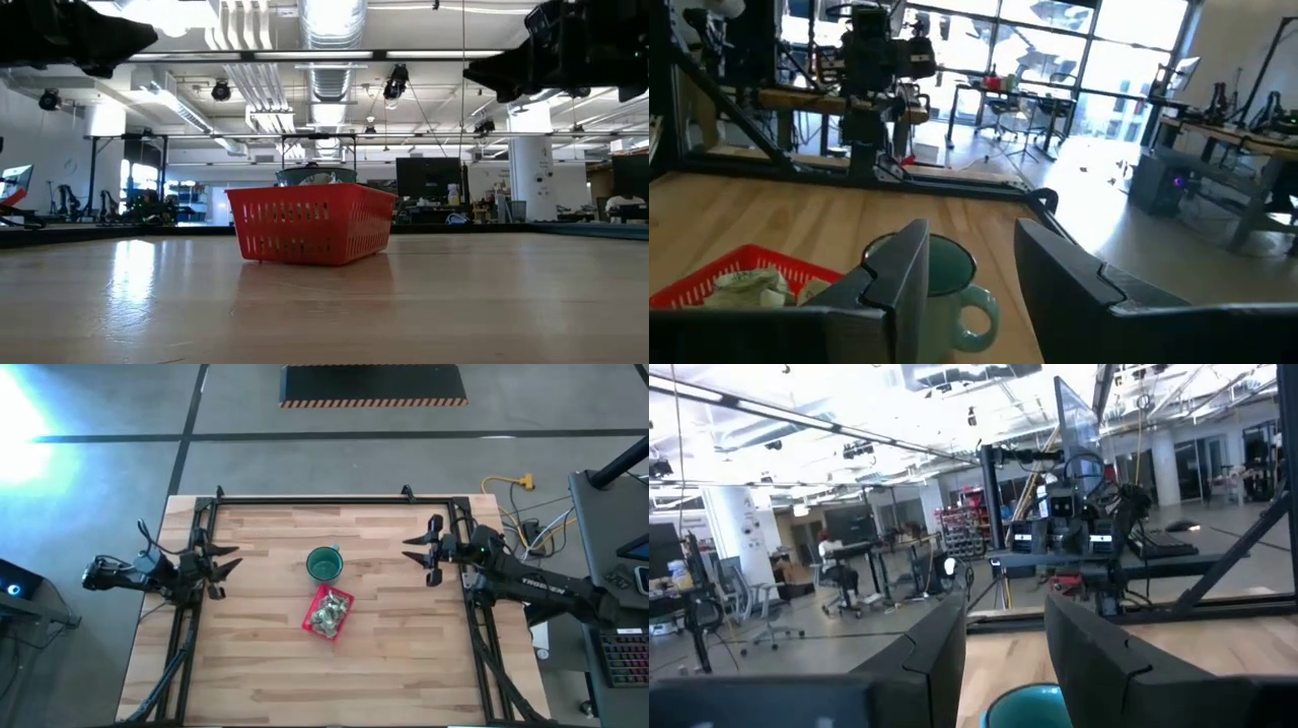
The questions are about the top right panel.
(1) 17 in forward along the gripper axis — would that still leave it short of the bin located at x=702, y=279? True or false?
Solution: False.
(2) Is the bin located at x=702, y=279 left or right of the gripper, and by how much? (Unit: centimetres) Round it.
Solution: 24 cm left.
